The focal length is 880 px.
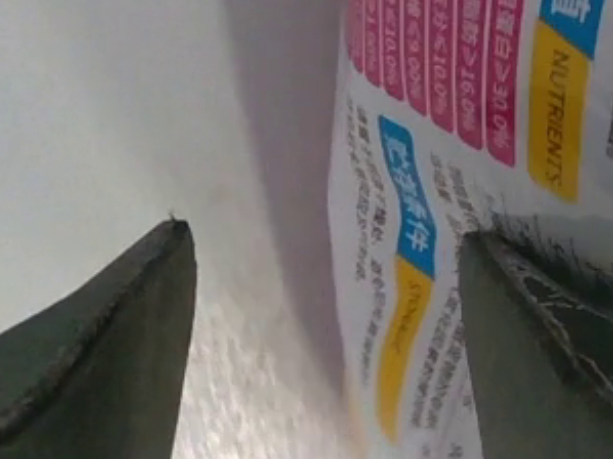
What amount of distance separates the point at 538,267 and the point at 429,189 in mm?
25

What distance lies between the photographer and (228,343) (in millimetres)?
250

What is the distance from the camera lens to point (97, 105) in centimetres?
19.8

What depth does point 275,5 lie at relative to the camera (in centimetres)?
19.8

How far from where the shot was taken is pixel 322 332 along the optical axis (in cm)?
26.0

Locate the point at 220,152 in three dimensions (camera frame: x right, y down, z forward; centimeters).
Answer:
(-2.1, -1.9, 21.5)

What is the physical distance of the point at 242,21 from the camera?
0.20 metres

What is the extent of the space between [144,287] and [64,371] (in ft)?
0.09

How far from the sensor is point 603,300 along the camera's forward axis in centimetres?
11.9

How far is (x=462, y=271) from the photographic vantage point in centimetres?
14.1

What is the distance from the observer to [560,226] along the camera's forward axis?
120 millimetres

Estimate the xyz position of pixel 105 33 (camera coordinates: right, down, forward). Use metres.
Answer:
(-0.043, -0.043, 0.189)

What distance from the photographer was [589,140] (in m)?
0.11

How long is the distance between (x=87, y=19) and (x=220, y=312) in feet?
0.30

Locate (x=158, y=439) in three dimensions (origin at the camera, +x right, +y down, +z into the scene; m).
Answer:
(-0.020, 0.029, 0.126)
